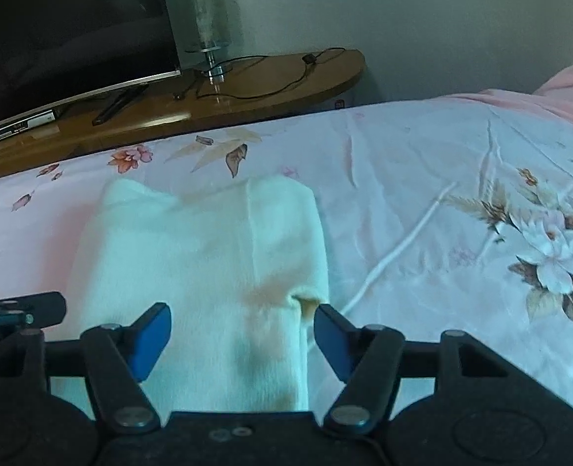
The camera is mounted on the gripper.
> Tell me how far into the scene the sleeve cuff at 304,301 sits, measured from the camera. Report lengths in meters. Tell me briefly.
The sleeve cuff at 304,301 sits 0.226 meters from the camera.
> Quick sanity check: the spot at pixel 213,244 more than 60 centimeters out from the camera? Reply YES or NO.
NO
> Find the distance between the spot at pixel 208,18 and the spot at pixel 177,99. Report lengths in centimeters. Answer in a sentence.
Measured in 3D, the distance from the spot at pixel 208,18 to the spot at pixel 177,99 is 25.7 centimeters.
